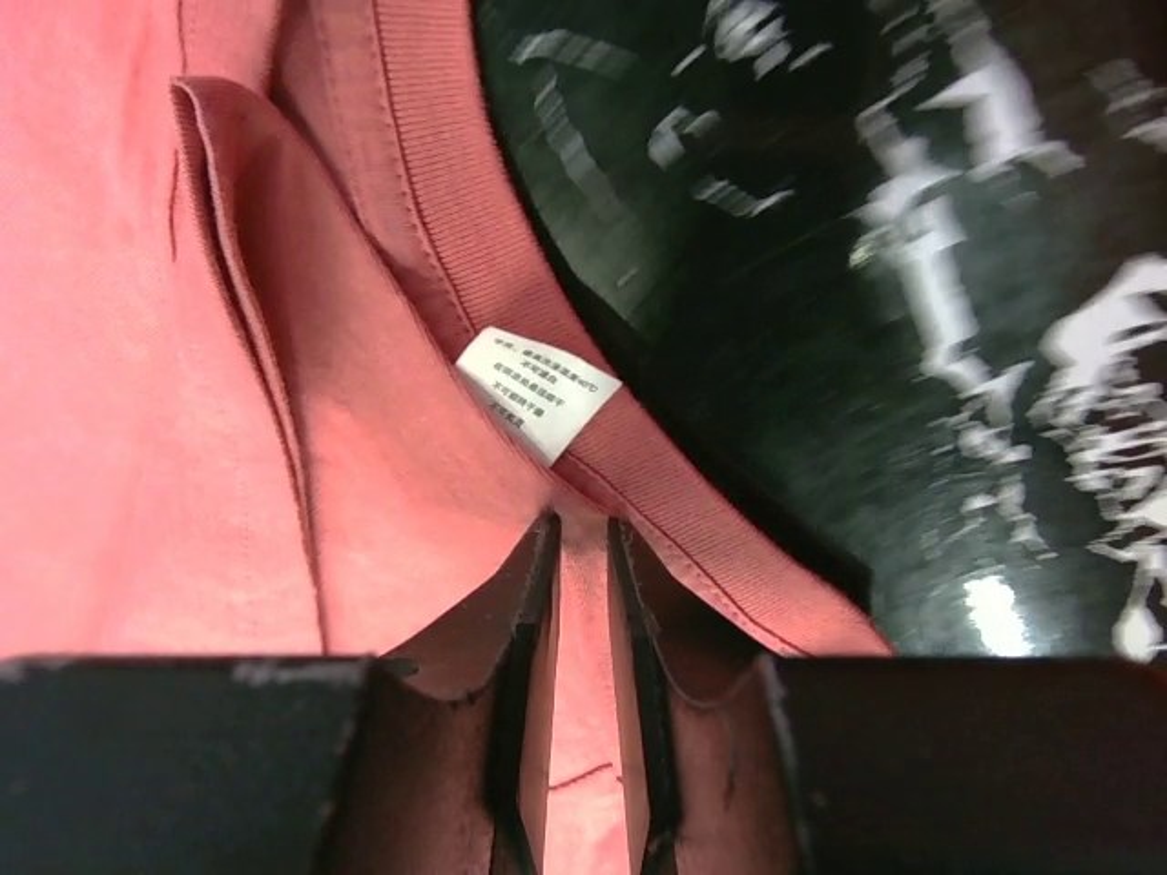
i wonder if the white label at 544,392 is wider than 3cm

No.

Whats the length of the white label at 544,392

2.6cm.

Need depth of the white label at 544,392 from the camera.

13.6cm.

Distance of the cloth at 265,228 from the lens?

13.0cm.

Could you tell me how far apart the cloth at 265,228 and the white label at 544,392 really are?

5.9cm.

